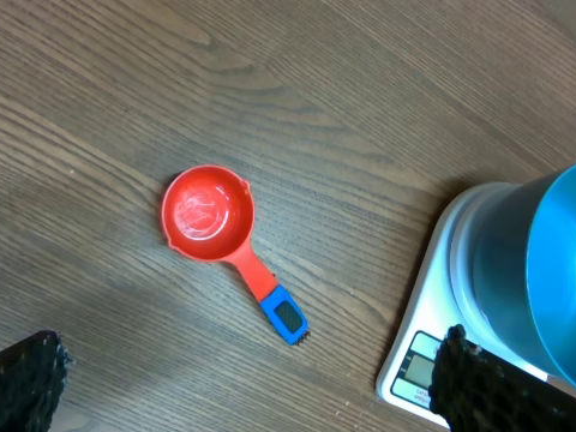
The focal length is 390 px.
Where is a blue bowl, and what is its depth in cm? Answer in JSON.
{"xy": [557, 239], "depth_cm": 33.2}
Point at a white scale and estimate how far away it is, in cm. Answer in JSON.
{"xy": [442, 307], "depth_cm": 31.6}
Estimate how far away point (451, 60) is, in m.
0.38
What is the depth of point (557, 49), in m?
0.42
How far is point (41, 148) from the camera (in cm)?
26.2
